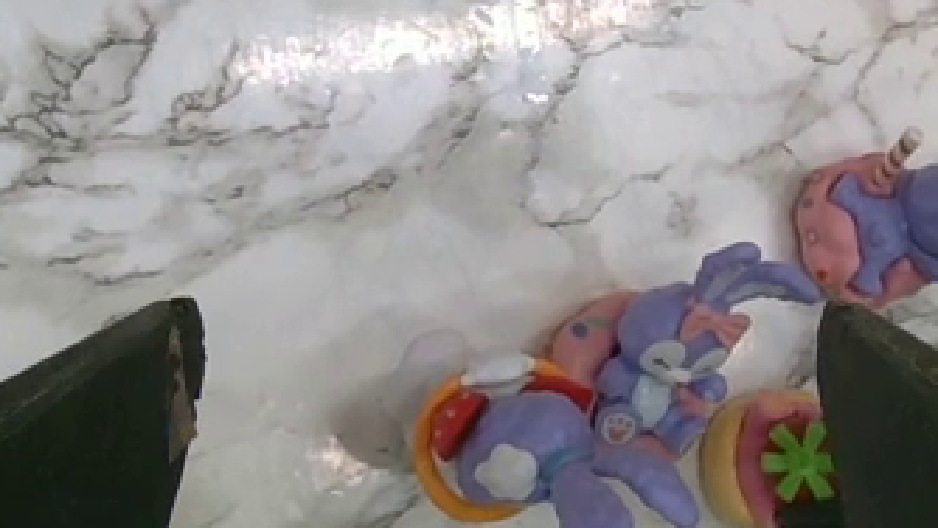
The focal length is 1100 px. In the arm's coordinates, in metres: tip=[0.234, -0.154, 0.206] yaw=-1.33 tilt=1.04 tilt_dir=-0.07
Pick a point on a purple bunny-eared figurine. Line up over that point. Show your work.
Purple bunny-eared figurine: pixel (529, 453)
Going straight down, the gripper lands at: (226, 306)
Gap right in the picture ≈ 0.061 m
Gap up in the picture ≈ -0.037 m
Picture right, in the arm's axes = (cos(yaw), sin(yaw)) = (cos(-1.33), sin(-1.33)) = (0.238, -0.971)
Picture up, in the arm's axes = (-sin(yaw), cos(yaw)) = (0.971, 0.238)
Move = gap right × picture right + gap up × picture up = 0.061 × (0.238, -0.971) + (-0.037) × (0.971, 0.238) = (-0.021, -0.068) m
Goal = tip + move = (0.234, -0.154) + (-0.021, -0.068) = (0.213, -0.222) m
Length of the move = √((-0.021)² + (-0.068)²) = 0.071 m
Lined up already (within 0.02 m)? 0.071 ≥ 0.02, so no
